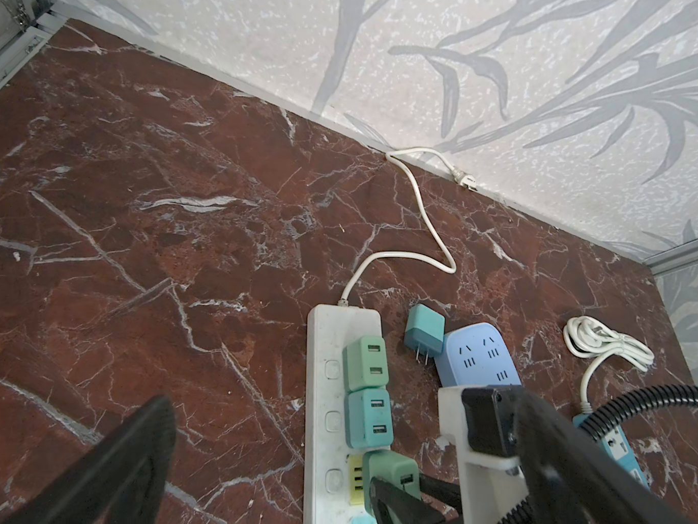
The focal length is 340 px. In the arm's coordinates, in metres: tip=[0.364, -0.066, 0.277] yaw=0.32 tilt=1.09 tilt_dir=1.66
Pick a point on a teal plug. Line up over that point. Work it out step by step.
Teal plug: pixel (426, 324)
Going straight down, the gripper lands at: (215, 446)
Gap right in the picture ≈ 0.219 m
Gap up in the picture ≈ 0.117 m
Picture right, in the arm's axes = (cos(yaw), sin(yaw)) = (cos(0.32), sin(0.32)) = (0.949, 0.315)
Picture up, in the arm's axes = (-sin(yaw), cos(yaw)) = (-0.315, 0.949)
Move = gap right × picture right + gap up × picture up = 0.219 × (0.949, 0.315) + 0.117 × (-0.315, 0.949) = (0.171, 0.180) m
Target = tip + move = (0.364, -0.066) + (0.171, 0.180) = (0.535, 0.114) m
Length of the move = √(0.171² + 0.180²) = 0.248 m
Lined up to begin with (within 0.02 m)? 0.248 ≥ 0.02, so no
